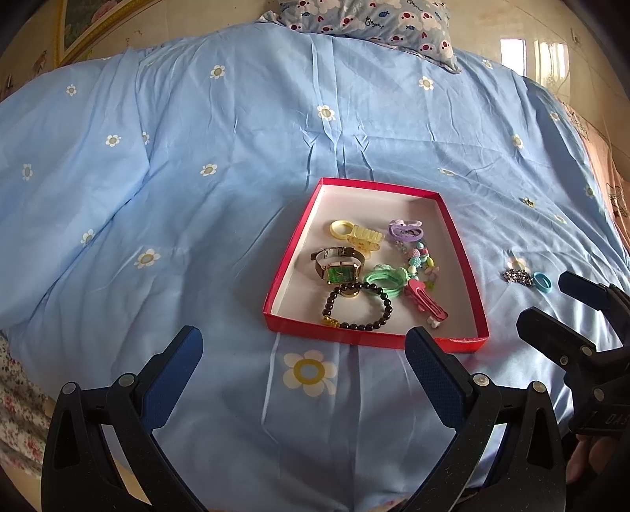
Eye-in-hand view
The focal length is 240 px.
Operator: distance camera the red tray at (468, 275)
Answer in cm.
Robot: 23.0 centimetres
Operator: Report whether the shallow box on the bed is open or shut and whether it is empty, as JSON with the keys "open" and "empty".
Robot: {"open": true, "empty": false}
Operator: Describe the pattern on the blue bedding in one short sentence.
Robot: The blue bedding has scattered white daisy-like flowers with yellow centers.
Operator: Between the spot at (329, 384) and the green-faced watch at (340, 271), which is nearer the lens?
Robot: the spot at (329, 384)
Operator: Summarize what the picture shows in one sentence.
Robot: A shallow red-rimmed box holding a watch, a dark beaded bracelet and colorful hair accessories sits on a blue floral bed, with black gripper jaws in the foreground.
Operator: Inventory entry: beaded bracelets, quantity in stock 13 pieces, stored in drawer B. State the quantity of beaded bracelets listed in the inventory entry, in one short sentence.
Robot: The inventory entry lists 13 pieces.
